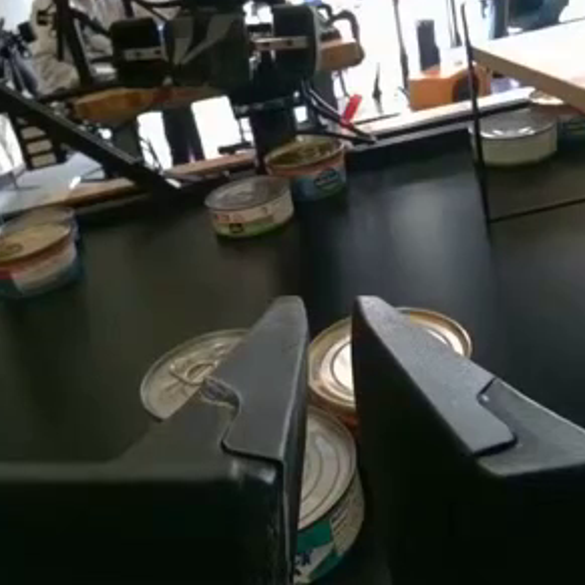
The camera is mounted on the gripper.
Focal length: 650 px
Prompt: If the photo were mistakenly rotated 180 degrees and then flipped top-to-bottom, which side of centre would the silver lid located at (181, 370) be on, right or left?
Response: right

Prompt: Splitting the photo down the middle, which half would be wrong to throw away if the silver lid is needed, left or right?
Response: left

